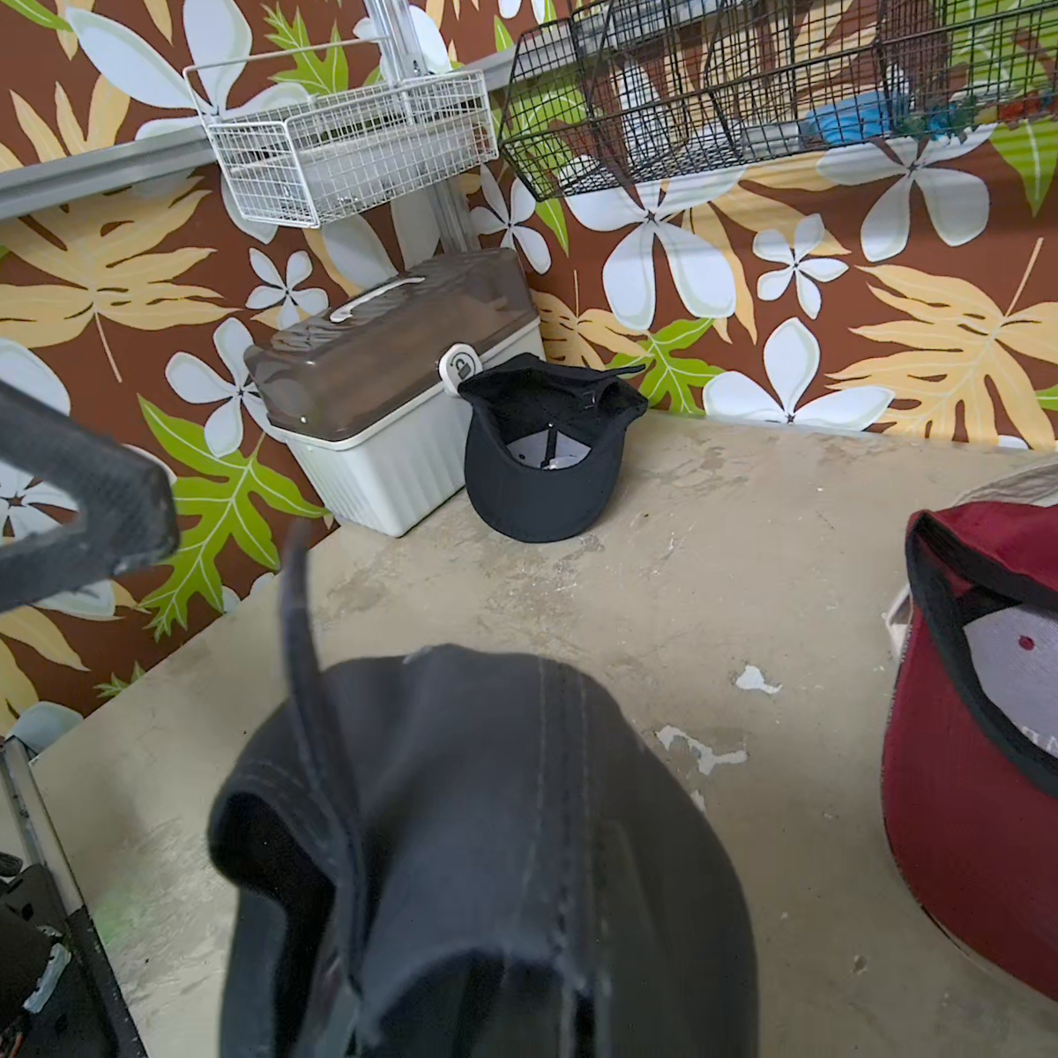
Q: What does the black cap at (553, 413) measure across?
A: Best guess: 0.172 meters.
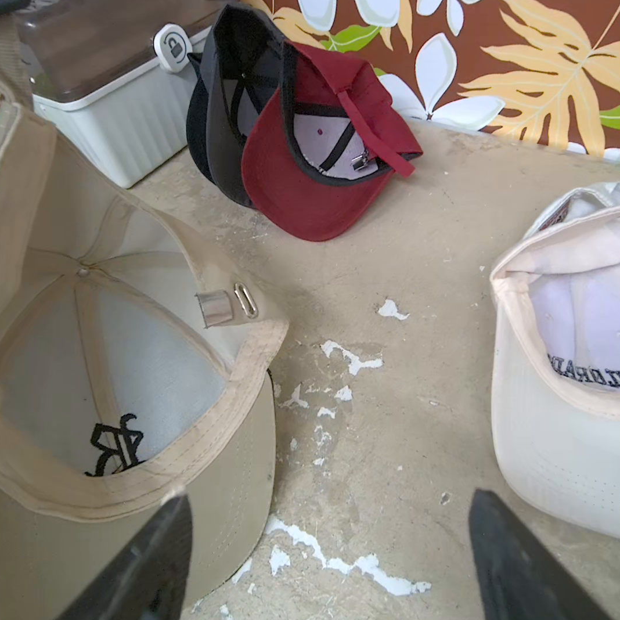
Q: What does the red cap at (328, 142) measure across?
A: Best guess: 0.172 meters.
